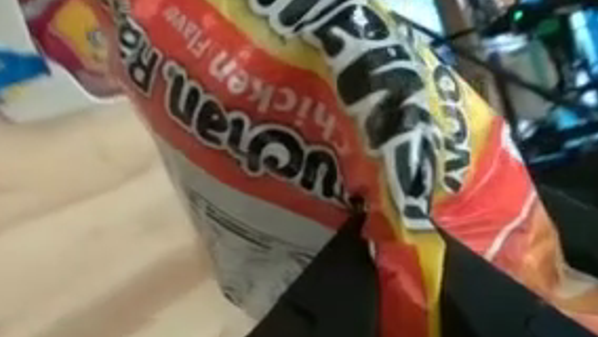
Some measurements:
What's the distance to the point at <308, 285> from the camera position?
I'd estimate 8.1 cm.

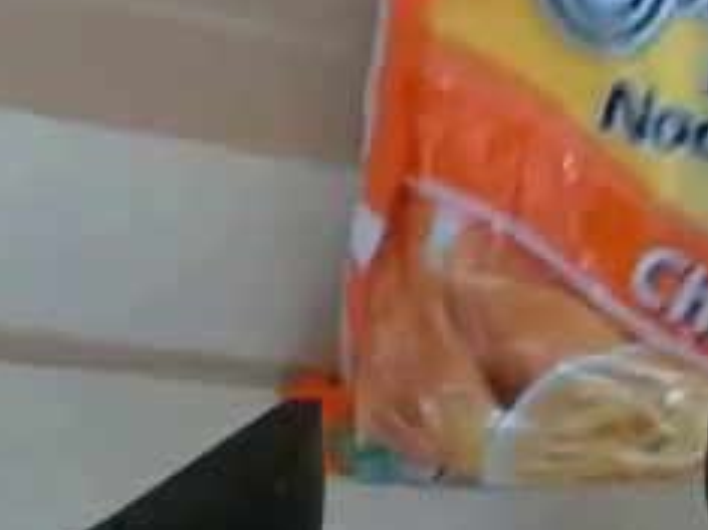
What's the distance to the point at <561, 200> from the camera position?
I'd estimate 14.7 cm.

